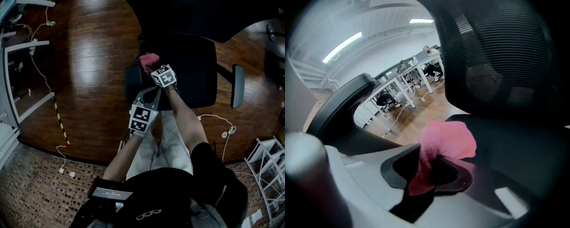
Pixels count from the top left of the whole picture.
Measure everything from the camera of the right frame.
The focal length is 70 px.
How far apart are the point at (397, 149) and the point at (398, 110) in real space, point to point (m)? No need to be exact.

1.8

Seen from the camera, which is farther off, the point at (397, 149) or the point at (398, 110)?

point at (398, 110)

Is distance camera to the point at (456, 68) smaller than 0.046 meters? Answer yes or no.

No.

If I'm looking through this camera, how far away is the point at (404, 82) (m)? No need to be exact.

2.2

Give the 3D distance separating the point at (388, 61) and the point at (456, 68). Answer in m. No need to be exact.

3.5

The point at (388, 61) is how far from the camera (m)? No need to be exact.

2.3

